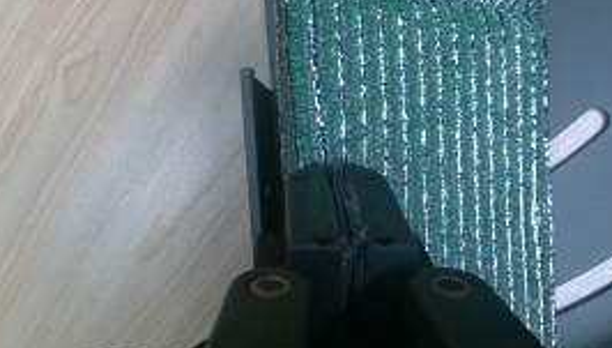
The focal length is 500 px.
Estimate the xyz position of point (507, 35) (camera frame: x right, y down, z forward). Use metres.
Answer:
(0.055, -0.038, 0.141)

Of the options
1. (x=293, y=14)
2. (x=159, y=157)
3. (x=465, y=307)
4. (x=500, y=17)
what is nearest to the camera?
(x=465, y=307)

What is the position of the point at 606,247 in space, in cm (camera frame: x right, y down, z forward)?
(9.3, 2.3, 15.8)

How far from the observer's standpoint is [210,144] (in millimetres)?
173

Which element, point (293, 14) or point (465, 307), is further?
point (293, 14)

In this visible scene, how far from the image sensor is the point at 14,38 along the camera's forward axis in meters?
0.181

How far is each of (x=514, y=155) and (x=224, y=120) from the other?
0.303 feet

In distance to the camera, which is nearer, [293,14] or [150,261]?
[293,14]

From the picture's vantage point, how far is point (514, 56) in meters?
0.141

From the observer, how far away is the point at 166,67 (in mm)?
175

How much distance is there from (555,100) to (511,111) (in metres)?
0.030

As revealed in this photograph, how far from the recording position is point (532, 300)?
137 mm

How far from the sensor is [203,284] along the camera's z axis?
0.174 metres

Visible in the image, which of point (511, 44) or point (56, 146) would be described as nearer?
point (511, 44)

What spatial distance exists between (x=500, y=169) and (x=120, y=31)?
134 millimetres

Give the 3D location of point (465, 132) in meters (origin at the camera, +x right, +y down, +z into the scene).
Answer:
(0.042, -0.011, 0.132)

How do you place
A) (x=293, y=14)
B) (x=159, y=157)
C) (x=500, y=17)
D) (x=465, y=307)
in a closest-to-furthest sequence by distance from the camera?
(x=465, y=307)
(x=293, y=14)
(x=500, y=17)
(x=159, y=157)

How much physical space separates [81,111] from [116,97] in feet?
0.047

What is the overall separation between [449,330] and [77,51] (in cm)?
16.6

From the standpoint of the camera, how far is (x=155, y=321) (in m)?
0.177

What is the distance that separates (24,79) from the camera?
7.14 inches

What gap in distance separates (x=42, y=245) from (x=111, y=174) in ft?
0.128

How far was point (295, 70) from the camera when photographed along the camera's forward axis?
0.118 m
